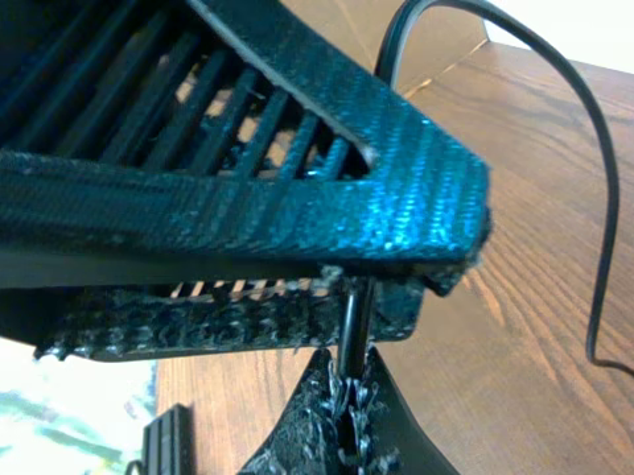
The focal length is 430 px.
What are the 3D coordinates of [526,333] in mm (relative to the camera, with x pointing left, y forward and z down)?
(-198, 395, 91)

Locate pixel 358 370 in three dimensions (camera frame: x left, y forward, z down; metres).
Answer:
(-0.008, 0.077, 0.024)

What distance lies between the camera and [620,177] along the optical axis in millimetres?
447

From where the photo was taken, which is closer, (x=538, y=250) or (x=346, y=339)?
(x=346, y=339)

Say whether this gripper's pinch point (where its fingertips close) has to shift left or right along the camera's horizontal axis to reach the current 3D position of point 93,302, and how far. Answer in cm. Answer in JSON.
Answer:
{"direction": "left", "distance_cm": 5.5}

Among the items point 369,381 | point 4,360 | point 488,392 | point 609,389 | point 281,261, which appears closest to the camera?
point 281,261

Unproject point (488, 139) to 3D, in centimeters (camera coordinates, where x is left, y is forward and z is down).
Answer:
(-24.9, 61.2, -14.3)

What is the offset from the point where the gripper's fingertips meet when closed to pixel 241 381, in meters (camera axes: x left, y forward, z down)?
(0.102, 0.470, 0.155)

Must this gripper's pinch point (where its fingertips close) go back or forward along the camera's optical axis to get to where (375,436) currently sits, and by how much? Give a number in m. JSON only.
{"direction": "back", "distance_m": 0.035}

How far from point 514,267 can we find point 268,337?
16.50 inches

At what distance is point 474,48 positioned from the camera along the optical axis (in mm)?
793

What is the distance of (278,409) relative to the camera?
500 mm

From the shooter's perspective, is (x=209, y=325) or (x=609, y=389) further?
(x=609, y=389)

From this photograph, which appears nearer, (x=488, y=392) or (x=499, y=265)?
(x=488, y=392)

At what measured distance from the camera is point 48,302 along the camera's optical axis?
0.311ft

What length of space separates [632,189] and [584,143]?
10.0cm

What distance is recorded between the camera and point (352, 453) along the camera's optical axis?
0.060m

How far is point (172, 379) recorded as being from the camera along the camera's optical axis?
0.650m

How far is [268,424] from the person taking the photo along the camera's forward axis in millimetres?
494

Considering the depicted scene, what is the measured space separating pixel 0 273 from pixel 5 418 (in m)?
1.217

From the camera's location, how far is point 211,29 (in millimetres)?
58

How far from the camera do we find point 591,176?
471 mm

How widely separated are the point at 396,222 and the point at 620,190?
502 mm

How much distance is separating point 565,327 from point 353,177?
40.4 cm

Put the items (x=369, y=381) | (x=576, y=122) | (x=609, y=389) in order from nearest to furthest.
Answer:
1. (x=369, y=381)
2. (x=609, y=389)
3. (x=576, y=122)

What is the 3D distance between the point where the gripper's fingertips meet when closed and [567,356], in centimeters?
34.9

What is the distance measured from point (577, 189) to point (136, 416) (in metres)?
1.073
